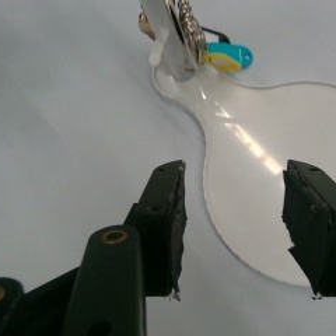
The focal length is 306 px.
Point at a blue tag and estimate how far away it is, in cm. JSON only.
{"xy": [231, 53], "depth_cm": 27.6}
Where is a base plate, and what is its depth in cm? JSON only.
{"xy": [333, 140], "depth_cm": 26.1}
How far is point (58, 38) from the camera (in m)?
0.321
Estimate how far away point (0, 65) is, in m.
0.324
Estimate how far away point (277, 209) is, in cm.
24.8
